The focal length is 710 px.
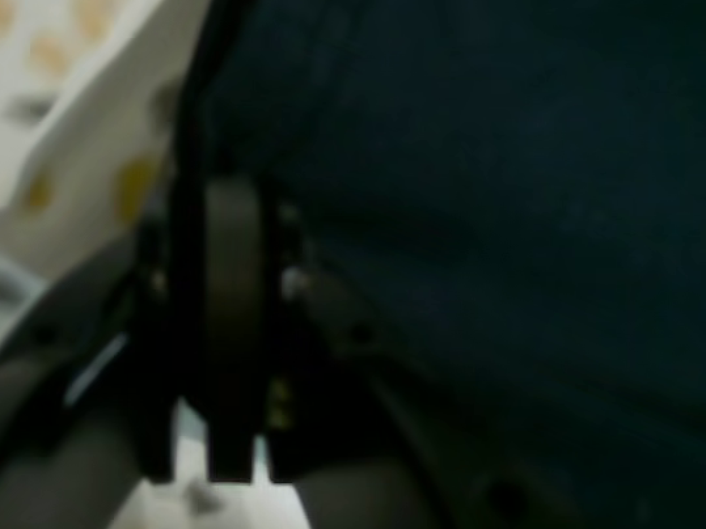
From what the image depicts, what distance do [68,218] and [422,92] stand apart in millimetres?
84

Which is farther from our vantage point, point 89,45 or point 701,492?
point 701,492

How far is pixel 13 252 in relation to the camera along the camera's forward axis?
131 mm

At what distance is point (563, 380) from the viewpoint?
0.604 ft

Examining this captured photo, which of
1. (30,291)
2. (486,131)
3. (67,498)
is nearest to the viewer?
(67,498)

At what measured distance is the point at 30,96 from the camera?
5.15 inches

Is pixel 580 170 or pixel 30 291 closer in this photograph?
pixel 30 291

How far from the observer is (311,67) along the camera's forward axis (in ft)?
0.508

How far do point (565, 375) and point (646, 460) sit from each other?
0.032 metres

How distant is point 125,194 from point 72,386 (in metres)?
0.074

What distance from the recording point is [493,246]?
17.7 centimetres

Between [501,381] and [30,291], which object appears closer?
[30,291]

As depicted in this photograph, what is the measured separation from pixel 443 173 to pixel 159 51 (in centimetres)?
7.0

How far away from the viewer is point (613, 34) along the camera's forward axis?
0.623 ft

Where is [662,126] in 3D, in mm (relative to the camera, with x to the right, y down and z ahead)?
(75, -34, 196)

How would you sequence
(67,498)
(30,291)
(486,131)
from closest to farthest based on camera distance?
(67,498)
(30,291)
(486,131)

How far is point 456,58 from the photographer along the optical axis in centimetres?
17.2

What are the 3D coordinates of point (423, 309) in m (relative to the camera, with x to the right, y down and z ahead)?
(0.015, 0.010, 0.170)

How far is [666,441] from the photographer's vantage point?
19.5cm

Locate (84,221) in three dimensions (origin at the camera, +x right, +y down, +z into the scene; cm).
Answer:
(-5.4, -0.9, 13.7)

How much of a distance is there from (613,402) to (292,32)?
0.388 ft

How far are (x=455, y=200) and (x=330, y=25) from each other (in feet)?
0.161

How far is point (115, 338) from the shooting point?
81 millimetres
